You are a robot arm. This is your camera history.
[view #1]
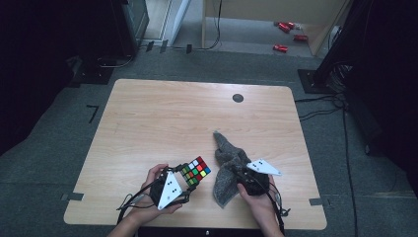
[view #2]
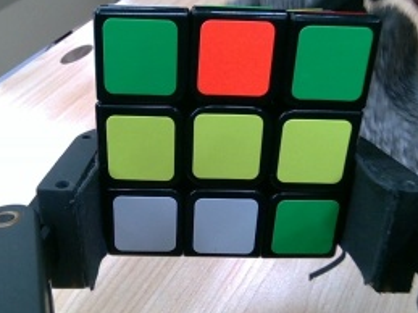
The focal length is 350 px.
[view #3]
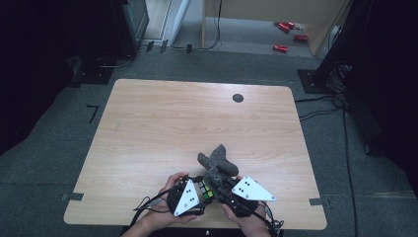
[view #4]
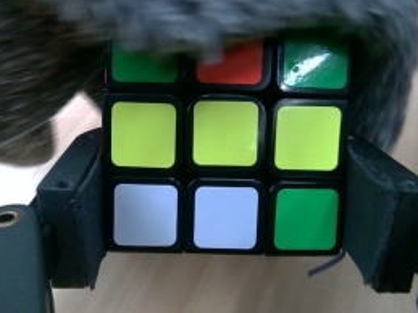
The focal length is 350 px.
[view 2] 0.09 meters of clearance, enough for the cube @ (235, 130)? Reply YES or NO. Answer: YES
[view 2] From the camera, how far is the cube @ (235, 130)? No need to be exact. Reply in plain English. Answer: The distance between the camera and the cube @ (235, 130) comes out to 0.08 meters.
